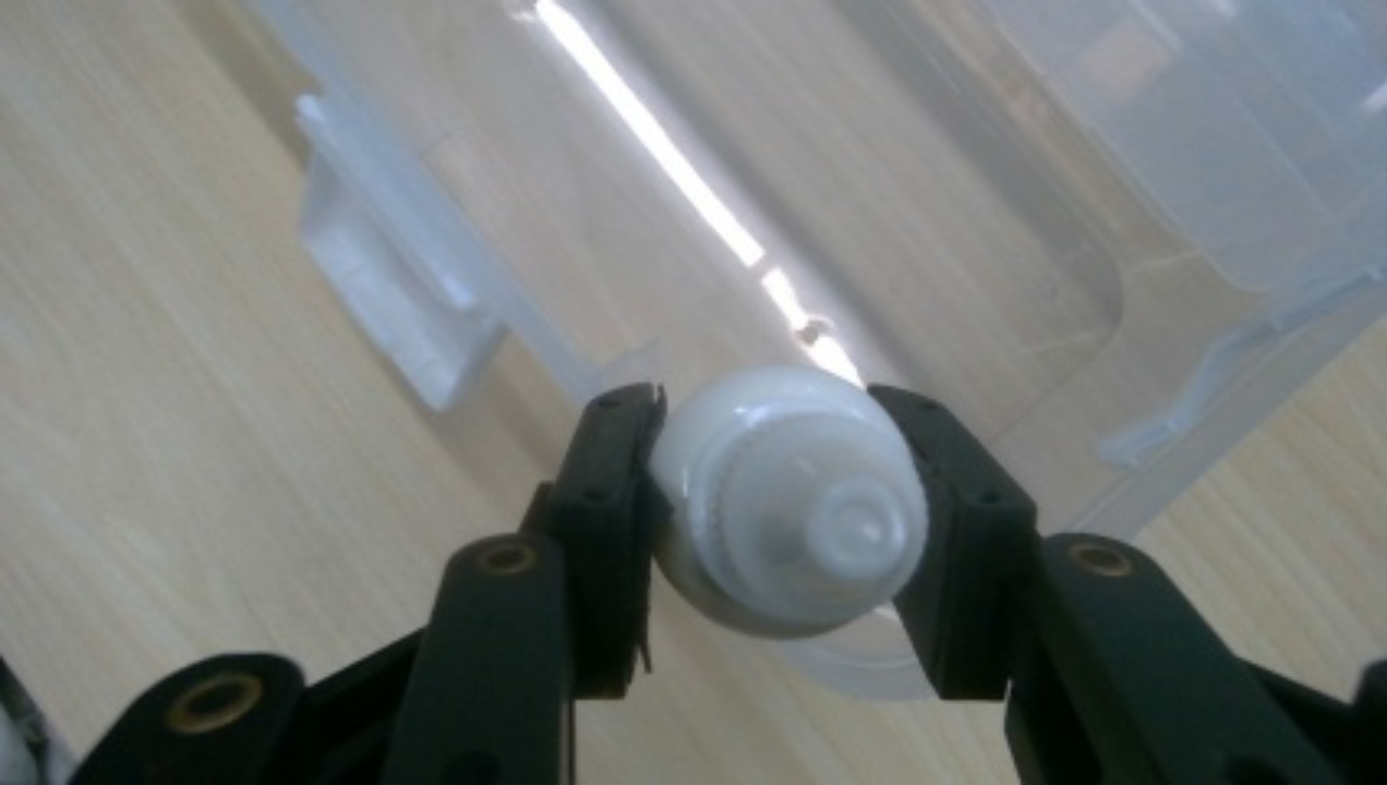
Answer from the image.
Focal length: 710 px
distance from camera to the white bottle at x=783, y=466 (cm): 7.4
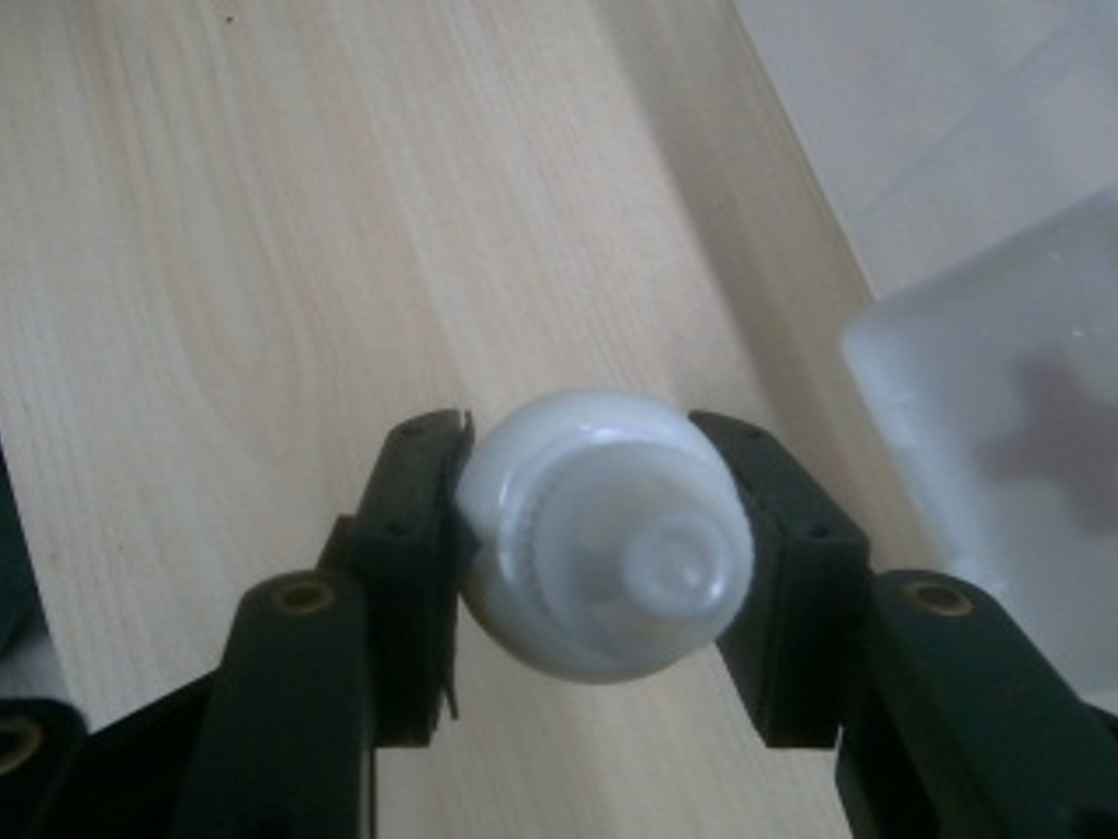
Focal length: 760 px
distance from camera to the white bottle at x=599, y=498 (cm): 7.4
